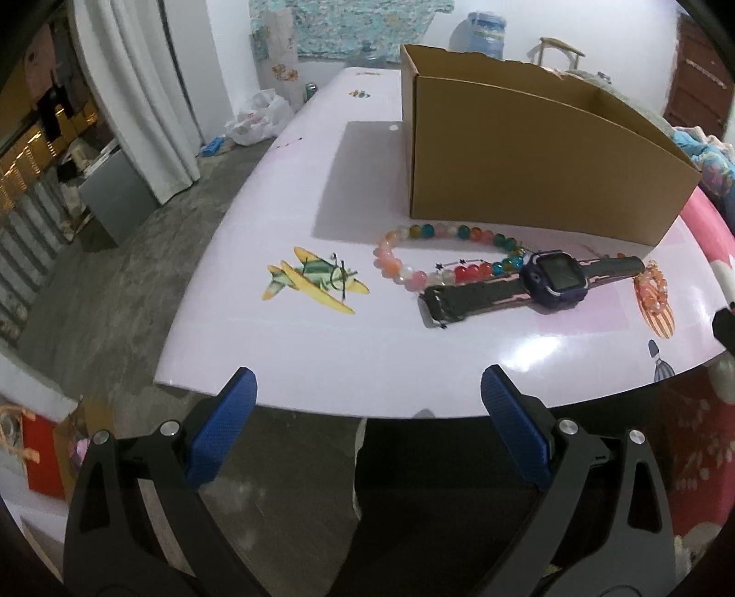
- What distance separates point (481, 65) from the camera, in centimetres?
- 25 centimetres
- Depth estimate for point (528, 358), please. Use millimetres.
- 148 millimetres
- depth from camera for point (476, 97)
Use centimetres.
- 13 centimetres
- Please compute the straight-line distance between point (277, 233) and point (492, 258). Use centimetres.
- 17 centimetres
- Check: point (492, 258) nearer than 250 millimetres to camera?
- Yep
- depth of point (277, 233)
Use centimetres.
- 21 centimetres
